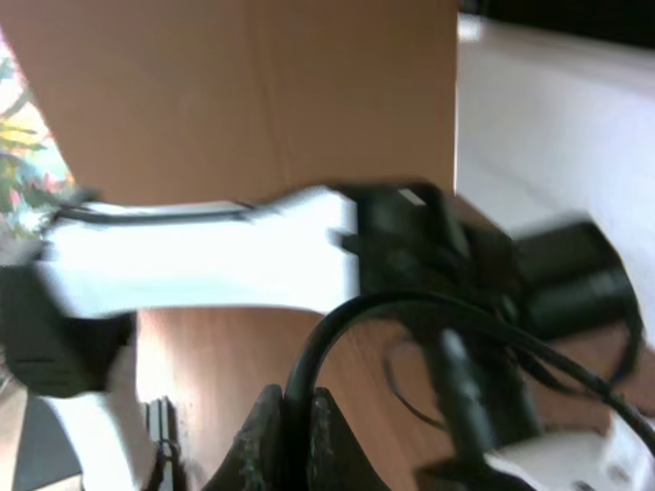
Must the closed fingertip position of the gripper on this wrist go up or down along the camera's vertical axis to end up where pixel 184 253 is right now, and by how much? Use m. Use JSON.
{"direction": "up", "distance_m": 0.030}

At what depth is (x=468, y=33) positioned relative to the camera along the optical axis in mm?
917

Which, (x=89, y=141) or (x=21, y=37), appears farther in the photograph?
(x=89, y=141)

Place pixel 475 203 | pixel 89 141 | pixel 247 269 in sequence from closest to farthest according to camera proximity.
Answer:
pixel 247 269 < pixel 89 141 < pixel 475 203

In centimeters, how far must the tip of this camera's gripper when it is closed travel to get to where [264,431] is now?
2.5

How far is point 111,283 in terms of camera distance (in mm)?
256

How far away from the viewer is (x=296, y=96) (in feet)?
2.980

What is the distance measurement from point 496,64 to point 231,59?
506 millimetres

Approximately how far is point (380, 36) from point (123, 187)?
0.610 m

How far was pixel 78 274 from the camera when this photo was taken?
0.824ft

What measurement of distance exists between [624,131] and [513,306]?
1.807 feet

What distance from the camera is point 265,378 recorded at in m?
0.736

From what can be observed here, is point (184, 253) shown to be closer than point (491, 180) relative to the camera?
Yes

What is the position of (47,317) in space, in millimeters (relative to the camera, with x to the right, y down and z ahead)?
(-171, 44, 258)

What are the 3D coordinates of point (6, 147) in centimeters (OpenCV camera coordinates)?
(-170.3, -51.7, 222.4)

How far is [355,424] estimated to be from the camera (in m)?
0.653

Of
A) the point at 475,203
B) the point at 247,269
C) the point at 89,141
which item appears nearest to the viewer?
the point at 247,269

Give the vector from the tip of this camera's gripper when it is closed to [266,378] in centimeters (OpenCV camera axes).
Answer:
(-9.6, 18.8, 64.0)

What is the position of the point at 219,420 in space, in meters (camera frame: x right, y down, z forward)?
(-0.170, 0.274, 0.681)

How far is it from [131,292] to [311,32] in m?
0.741

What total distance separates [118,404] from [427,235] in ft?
0.964

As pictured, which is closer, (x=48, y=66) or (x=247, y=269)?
(x=247, y=269)

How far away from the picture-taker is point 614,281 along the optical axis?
24.4 cm

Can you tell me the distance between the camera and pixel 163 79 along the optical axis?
2.665 ft

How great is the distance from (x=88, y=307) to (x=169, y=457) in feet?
1.524

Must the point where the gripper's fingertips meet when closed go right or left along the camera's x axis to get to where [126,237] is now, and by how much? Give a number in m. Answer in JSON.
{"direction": "left", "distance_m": 0.112}

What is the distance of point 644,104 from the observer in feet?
2.011
